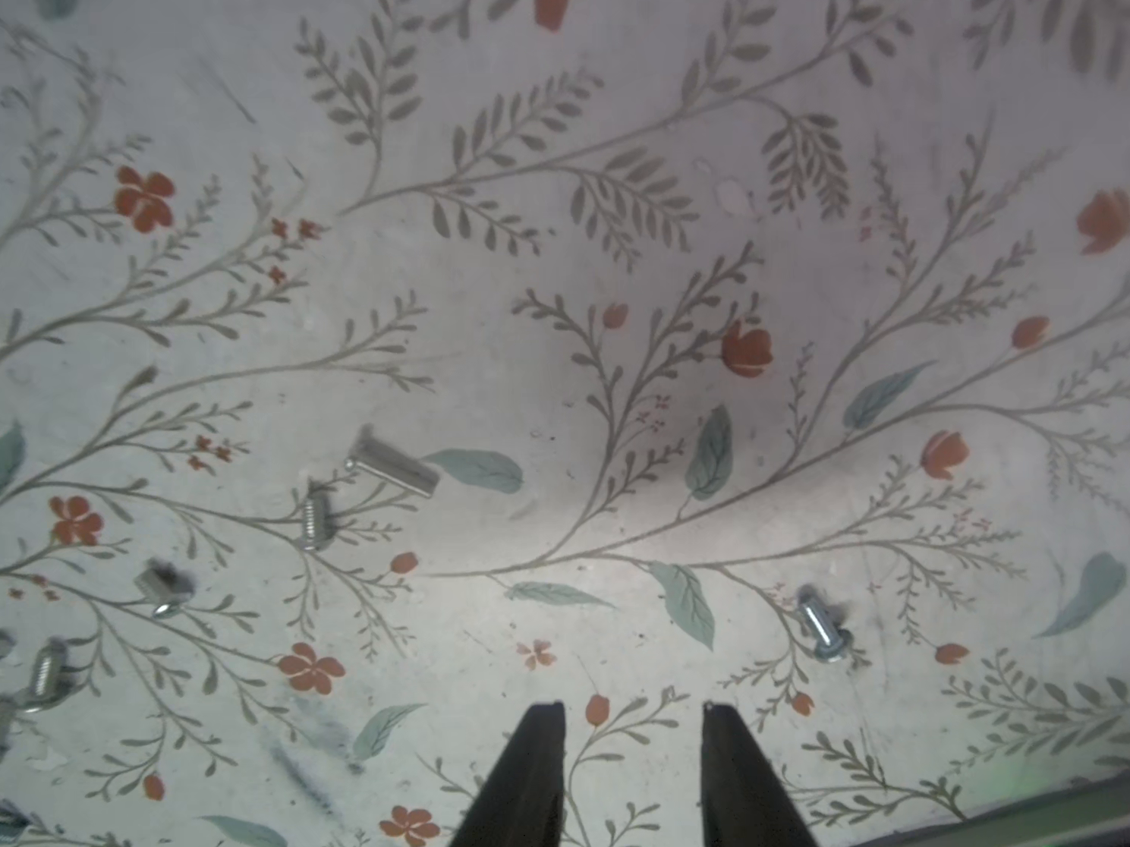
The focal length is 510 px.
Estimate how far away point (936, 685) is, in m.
0.15
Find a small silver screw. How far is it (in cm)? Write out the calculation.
Location: (314, 507)
Opposite edges: (314, 550), (318, 489)
Apparent size = √((318 − 314)² + (550 − 489)²) = 61 px
Actual size ≈ 1.6 cm
Distance from the camera = focal length × actual size ÷ apparent size = 510 × 1.6 ÷ 61 = 13.4 cm
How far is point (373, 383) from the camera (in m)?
0.13
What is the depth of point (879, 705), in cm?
15.2
